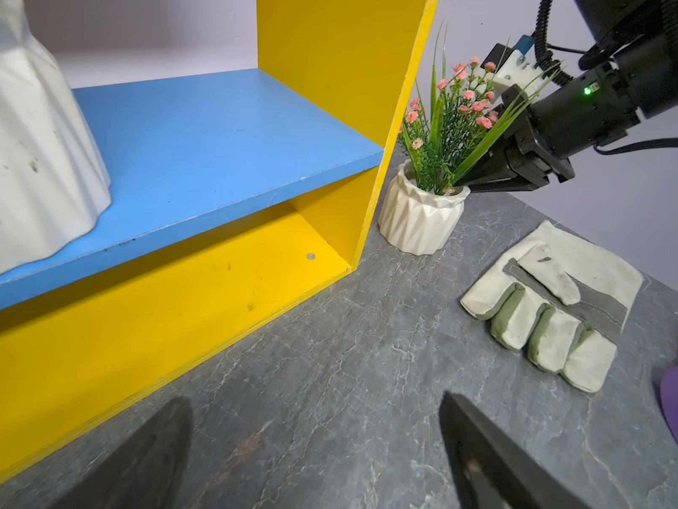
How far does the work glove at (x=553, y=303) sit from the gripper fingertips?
Around 14.0 in, I'd say.
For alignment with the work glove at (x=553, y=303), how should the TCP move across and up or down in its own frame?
Move the gripper 10.8 in to the right and 4.3 in down.
